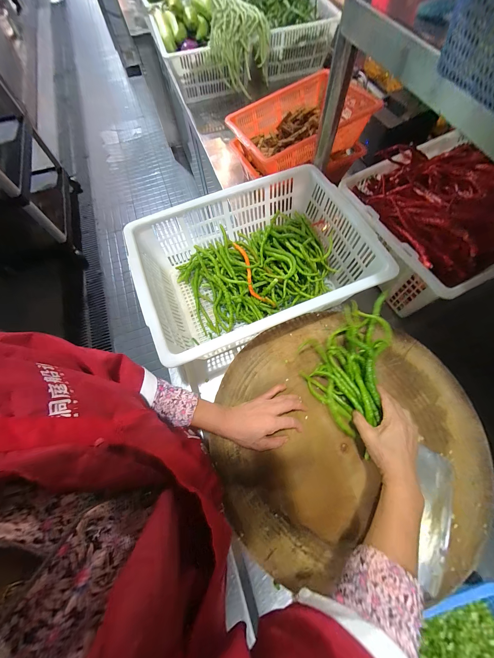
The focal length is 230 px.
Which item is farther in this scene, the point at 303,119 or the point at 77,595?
the point at 303,119

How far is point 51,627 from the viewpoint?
119 millimetres

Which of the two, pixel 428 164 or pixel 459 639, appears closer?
pixel 459 639

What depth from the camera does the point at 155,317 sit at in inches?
17.01

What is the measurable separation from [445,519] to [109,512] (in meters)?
0.48

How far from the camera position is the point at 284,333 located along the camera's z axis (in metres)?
0.48

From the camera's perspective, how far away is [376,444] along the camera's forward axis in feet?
1.12

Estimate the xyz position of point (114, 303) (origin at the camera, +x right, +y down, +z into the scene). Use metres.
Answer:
(-0.917, -0.174, 1.597)

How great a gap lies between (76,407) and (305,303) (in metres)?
0.36

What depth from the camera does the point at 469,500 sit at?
0.36 metres

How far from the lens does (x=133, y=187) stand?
214.5 cm

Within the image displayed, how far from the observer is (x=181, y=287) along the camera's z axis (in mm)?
635

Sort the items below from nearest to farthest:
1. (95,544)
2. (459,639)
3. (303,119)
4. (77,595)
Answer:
(77,595), (95,544), (459,639), (303,119)

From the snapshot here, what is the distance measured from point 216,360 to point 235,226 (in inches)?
14.56

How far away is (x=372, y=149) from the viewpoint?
739 mm

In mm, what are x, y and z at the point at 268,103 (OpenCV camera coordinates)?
(63, -675, 690)

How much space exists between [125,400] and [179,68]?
125.7cm

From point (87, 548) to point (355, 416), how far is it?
37.9cm

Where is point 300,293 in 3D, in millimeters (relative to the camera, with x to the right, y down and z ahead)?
(131, -89, 571)

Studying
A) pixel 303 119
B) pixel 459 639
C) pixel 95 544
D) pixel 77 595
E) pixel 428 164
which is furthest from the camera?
pixel 303 119

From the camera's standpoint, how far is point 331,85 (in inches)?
17.30

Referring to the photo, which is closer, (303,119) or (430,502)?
(430,502)

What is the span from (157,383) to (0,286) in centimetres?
187.4
